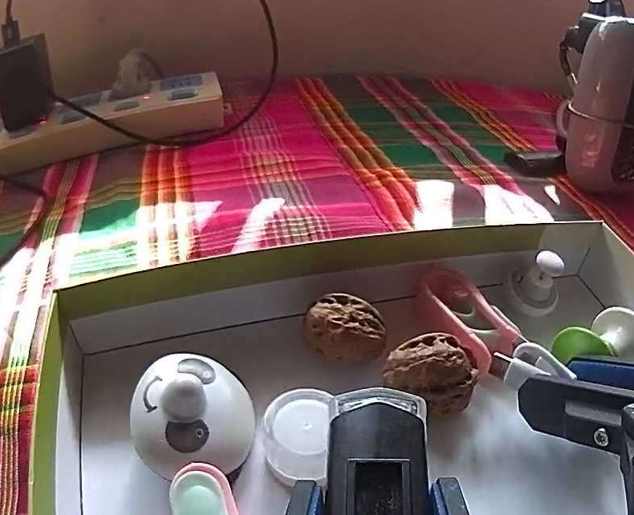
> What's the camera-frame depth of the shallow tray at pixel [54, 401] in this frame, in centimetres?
~13.5 cm.
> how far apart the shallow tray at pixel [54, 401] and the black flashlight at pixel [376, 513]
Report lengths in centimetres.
~10.4 cm.
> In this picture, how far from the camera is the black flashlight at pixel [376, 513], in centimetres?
~9.7 cm.
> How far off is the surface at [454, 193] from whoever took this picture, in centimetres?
~28.6 cm.
